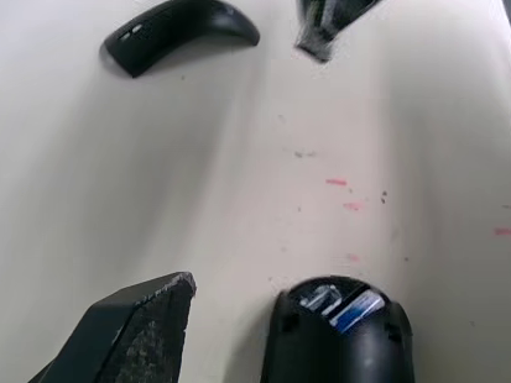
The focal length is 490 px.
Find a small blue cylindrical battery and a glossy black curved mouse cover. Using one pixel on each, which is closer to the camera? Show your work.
Small blue cylindrical battery: at (350, 308), depth: about 19.5 cm
Glossy black curved mouse cover: at (181, 31), depth: about 33.5 cm
Compare the depths: 19.5 < 33.5
Answer: small blue cylindrical battery
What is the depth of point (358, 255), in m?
0.24
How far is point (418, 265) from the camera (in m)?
0.24
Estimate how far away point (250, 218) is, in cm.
25.4
